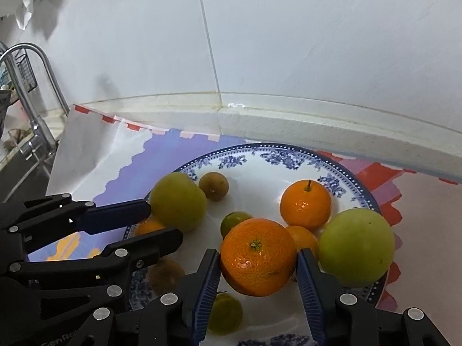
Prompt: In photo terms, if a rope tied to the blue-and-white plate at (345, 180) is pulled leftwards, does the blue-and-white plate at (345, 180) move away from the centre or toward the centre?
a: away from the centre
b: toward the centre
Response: b

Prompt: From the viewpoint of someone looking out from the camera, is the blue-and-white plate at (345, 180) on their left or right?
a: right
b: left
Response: a

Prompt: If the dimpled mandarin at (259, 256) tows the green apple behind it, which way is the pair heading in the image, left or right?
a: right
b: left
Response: b

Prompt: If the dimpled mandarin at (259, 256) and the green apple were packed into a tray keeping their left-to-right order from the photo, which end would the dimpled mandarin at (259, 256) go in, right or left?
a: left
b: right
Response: a

